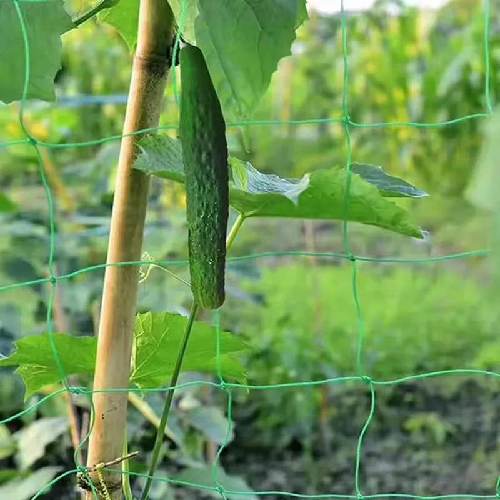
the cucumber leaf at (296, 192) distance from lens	36.6 inches
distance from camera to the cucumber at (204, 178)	37.0 inches
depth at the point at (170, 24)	39.2 inches
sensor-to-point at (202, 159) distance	37.0 inches
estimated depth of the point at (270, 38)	39.9 inches
